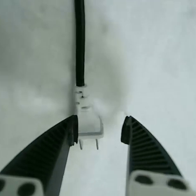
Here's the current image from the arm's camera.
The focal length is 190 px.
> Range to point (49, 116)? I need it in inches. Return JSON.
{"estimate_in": 5.5}
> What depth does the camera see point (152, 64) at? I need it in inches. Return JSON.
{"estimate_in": 4.8}
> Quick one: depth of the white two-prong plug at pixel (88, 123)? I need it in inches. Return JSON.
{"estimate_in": 5.7}
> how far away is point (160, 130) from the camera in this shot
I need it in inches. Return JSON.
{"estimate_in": 5.7}
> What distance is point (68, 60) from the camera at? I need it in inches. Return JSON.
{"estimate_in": 4.7}
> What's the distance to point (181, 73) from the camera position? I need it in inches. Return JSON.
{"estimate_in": 4.9}
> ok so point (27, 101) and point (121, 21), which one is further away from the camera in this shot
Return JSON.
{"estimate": "point (27, 101)"}
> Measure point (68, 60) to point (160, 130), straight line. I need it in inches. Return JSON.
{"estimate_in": 3.4}
